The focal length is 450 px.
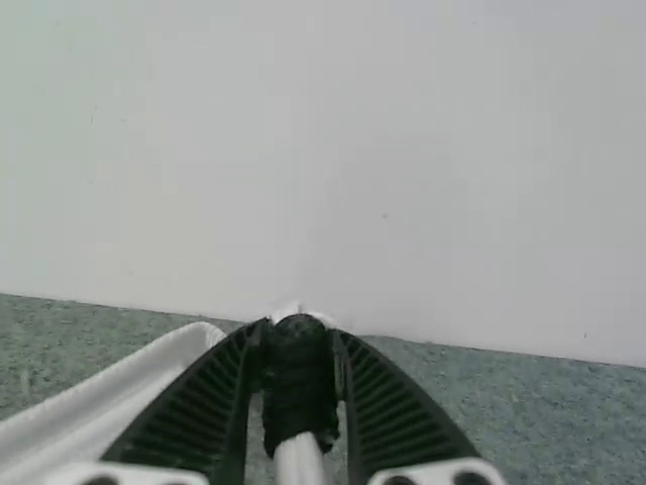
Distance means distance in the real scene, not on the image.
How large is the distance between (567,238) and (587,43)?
0.563 ft

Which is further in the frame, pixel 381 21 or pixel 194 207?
pixel 194 207

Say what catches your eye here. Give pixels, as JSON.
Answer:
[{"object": "pouch", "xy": [111, 399]}]

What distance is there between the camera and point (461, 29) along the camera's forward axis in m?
0.349

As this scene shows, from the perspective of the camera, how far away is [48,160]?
0.391 metres

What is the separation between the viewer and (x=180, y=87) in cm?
36.9

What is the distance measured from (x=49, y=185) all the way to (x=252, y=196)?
0.176 m

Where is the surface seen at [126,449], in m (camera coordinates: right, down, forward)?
(-0.035, 0.035, 0.078)

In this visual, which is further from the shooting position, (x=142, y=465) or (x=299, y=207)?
(x=299, y=207)

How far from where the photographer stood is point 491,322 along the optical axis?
1.578 feet

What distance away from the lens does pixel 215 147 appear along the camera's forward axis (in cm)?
39.3

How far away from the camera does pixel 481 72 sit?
1.194 feet

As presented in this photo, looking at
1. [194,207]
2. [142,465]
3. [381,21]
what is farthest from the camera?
[194,207]

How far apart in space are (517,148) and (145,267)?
0.361 meters

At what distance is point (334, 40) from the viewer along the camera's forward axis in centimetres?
35.4

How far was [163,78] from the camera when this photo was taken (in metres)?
0.365

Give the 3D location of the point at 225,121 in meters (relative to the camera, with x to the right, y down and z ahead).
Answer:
(-0.090, -0.102, 0.383)

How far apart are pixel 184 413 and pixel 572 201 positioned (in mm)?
413
